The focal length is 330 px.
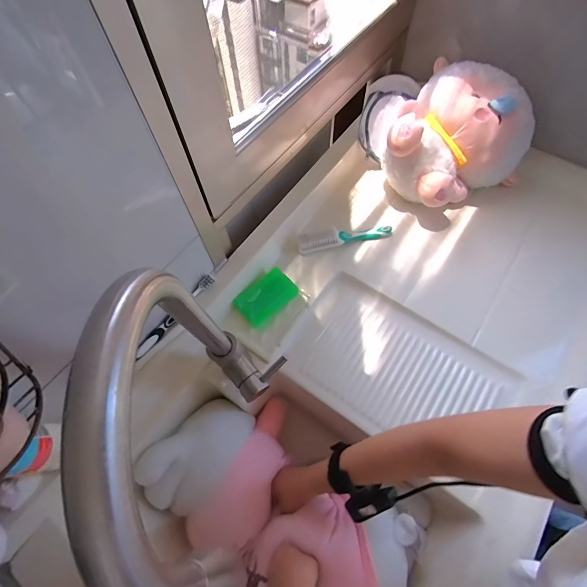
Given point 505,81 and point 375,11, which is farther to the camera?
point 375,11

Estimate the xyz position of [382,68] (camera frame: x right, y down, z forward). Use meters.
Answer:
(0.213, -0.540, 0.795)

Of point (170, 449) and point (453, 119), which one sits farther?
point (453, 119)

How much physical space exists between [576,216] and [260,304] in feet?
2.476

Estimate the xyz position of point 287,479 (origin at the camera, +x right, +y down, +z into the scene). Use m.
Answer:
(-0.010, 0.306, 0.544)

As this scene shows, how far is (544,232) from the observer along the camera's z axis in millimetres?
802

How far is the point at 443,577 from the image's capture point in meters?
0.458

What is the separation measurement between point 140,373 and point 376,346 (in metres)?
0.398

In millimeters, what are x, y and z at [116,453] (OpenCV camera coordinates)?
(-80, 72, 149)

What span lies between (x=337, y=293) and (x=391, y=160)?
0.928 feet

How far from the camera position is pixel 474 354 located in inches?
22.18

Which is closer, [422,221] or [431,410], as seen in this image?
[431,410]

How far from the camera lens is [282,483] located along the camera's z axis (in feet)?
1.794

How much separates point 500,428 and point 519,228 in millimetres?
678

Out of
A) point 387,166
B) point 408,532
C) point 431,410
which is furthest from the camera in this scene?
point 387,166

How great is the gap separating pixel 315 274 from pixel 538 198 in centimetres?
52.2

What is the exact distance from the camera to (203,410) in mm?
578

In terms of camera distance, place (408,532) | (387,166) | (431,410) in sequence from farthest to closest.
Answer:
(387,166)
(431,410)
(408,532)

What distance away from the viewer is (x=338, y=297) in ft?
2.054

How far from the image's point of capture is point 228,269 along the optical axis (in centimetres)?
60.5

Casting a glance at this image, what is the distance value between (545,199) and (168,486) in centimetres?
92.4

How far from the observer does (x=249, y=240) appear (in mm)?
634

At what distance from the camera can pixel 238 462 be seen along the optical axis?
570mm
